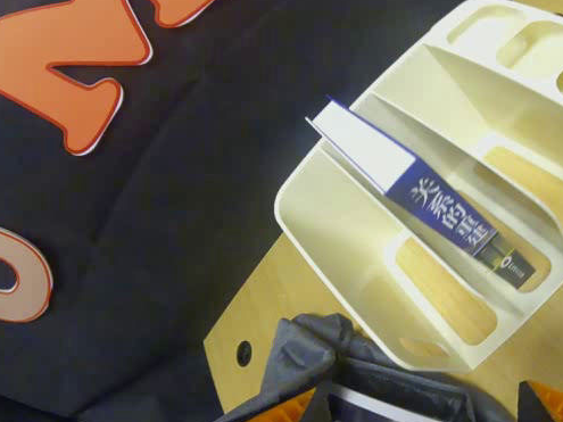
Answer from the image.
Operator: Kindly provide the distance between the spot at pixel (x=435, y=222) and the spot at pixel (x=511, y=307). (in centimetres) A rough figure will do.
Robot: 19 cm
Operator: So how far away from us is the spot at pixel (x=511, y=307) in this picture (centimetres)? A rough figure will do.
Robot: 31 cm
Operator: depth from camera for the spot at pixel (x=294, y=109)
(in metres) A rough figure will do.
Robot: 0.55 m
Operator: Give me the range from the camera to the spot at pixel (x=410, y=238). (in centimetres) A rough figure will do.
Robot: 45 cm
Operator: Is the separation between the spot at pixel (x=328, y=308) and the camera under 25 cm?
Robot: no
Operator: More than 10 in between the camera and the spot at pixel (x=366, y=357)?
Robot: yes
